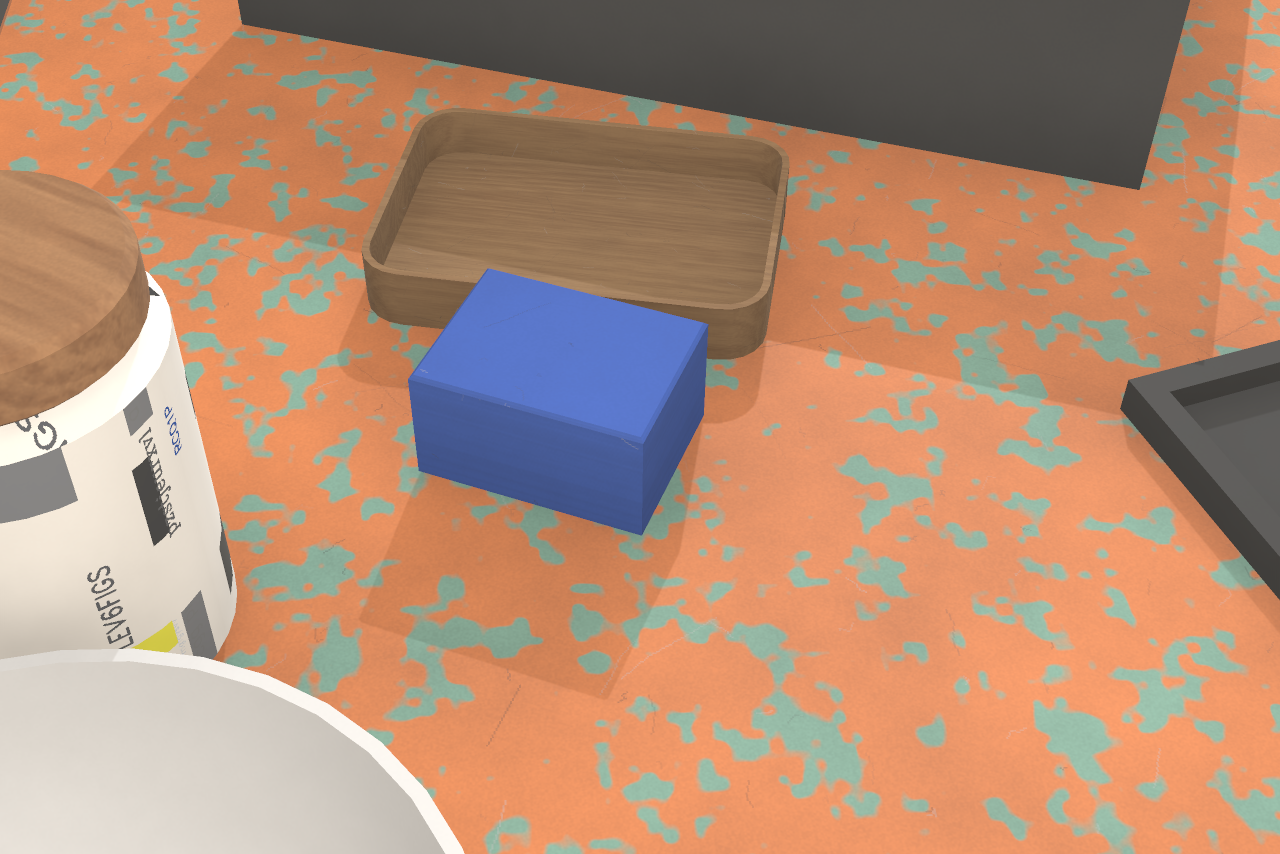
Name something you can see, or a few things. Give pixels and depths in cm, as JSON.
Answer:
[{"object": "block", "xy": [560, 399], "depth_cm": 38.4}]

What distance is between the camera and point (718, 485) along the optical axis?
1.347 feet

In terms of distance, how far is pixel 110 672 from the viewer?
31.4 cm

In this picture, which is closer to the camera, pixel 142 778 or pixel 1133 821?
pixel 142 778

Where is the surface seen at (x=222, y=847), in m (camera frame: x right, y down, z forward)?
(-0.080, 0.081, 0.318)

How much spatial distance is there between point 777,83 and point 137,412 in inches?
10.55

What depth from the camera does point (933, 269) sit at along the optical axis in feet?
1.55

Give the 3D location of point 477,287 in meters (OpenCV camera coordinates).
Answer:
(-0.040, -0.035, 0.413)

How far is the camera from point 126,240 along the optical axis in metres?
0.31

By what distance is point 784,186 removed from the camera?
0.47 metres

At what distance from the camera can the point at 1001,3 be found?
0.47 meters

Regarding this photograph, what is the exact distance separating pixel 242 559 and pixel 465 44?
219 mm

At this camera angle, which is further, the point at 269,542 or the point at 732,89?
the point at 732,89

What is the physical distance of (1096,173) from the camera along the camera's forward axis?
502 millimetres

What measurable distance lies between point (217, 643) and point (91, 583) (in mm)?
47

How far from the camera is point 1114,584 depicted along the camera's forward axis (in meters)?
0.39

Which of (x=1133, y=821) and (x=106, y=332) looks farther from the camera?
(x=1133, y=821)

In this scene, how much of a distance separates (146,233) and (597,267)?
0.434 ft
